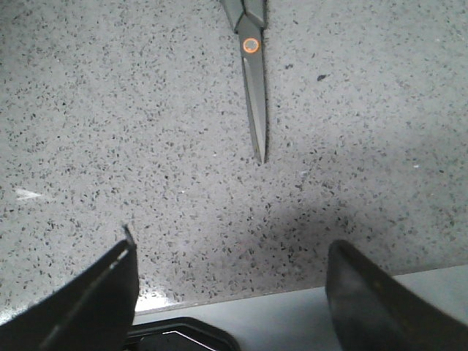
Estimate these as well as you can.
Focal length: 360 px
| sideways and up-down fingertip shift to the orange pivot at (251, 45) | 0.5 in to the right; 2.5 in up. |
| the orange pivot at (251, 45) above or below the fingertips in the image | Above. |
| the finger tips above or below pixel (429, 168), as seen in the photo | Below. |
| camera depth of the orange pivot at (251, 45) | 9.7 in. |
